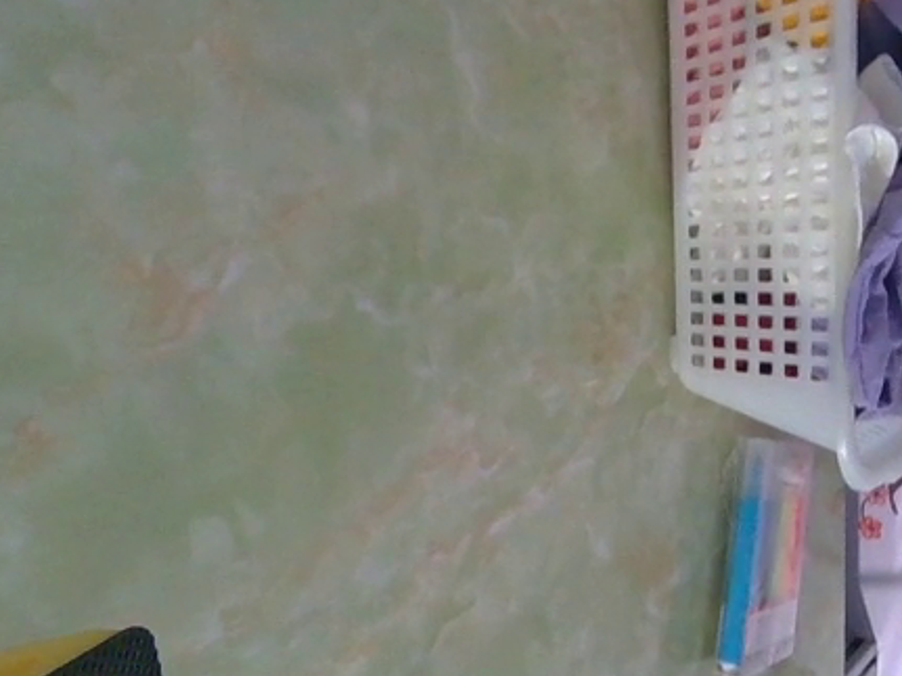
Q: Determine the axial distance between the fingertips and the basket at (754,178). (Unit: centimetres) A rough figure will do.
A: Something like 29 cm.
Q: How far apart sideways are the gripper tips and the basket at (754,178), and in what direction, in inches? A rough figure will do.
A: Probably 3 in to the right.
